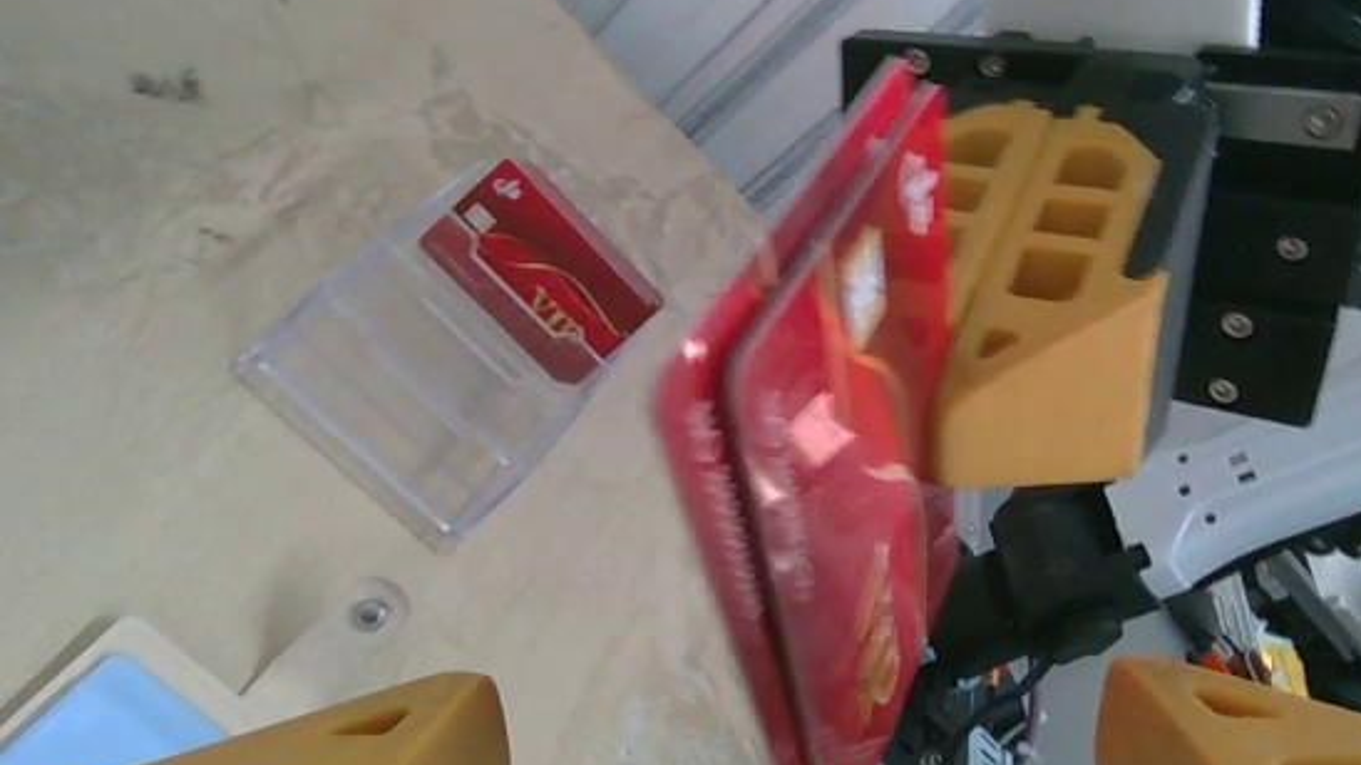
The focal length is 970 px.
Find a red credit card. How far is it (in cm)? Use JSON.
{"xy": [515, 244], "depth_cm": 41.2}
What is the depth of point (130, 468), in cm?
30.9
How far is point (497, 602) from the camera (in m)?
0.39
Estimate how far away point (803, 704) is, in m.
0.10
